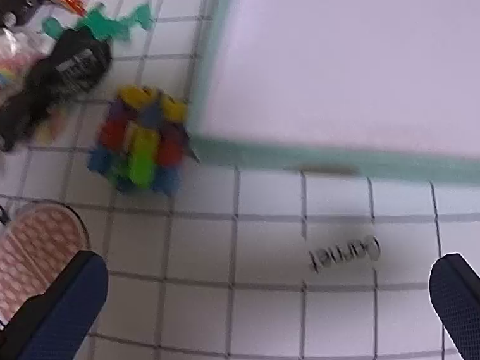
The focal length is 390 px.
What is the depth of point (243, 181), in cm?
17.1
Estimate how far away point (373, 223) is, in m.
0.158
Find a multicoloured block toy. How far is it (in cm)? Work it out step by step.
Pixel: (140, 138)
Endpoints: (98, 131), (186, 150)
Apparent span = √((186 - 98)² + (150 - 131)²) = 90 px
Physical span ≈ 3.7 cm
Distance from the camera = focal length · physical span / apparent span = 390 · 3.7 / 90 = 16.0 cm
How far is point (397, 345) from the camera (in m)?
0.134
